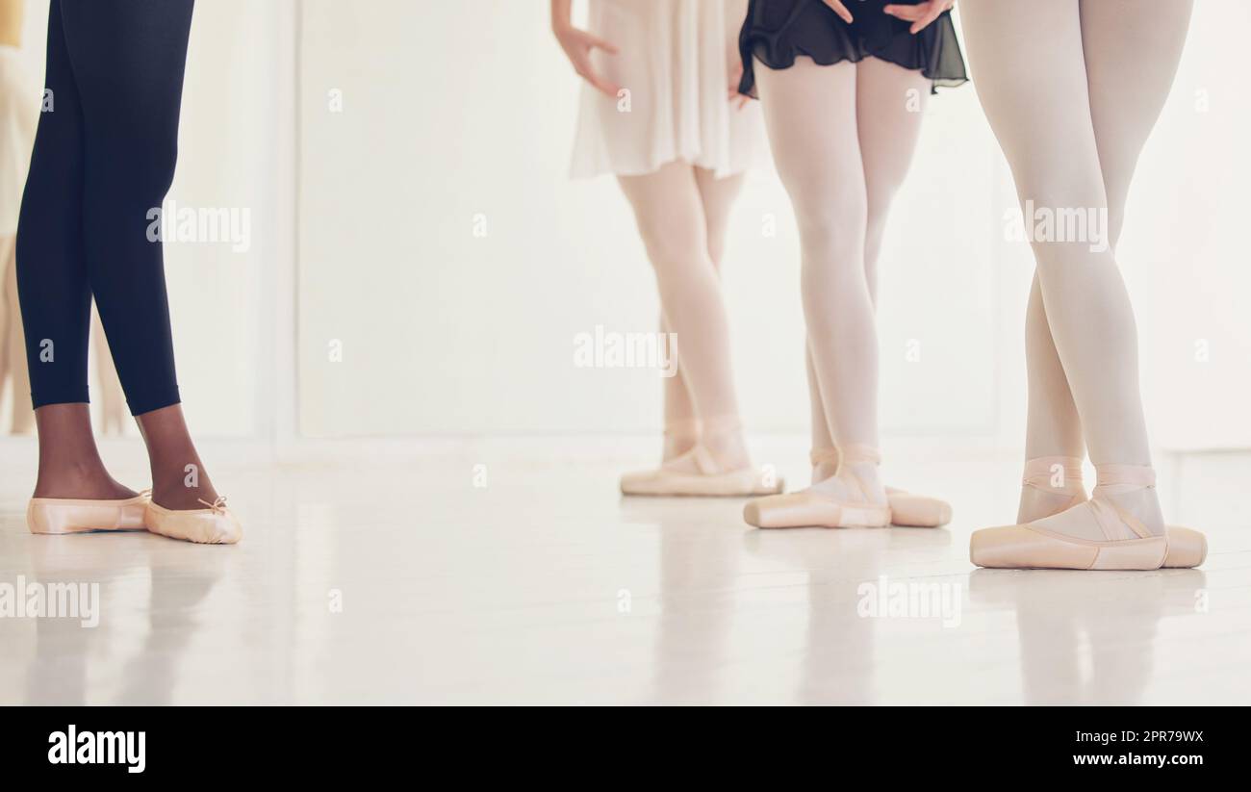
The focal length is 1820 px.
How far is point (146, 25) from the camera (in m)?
2.486
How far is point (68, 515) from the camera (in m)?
2.595
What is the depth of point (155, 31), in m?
2.496
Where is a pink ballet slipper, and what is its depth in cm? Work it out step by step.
Location: (1080, 532)
Endpoints: (970, 557), (1139, 520)
Apparent span = √((1139 − 970)² + (557 − 520)²) = 173 px
Physical span ≈ 22.0 cm
Distance from the camera = focal length × physical span ÷ apparent span = 1820 × 22.0 ÷ 173 = 231.4 cm
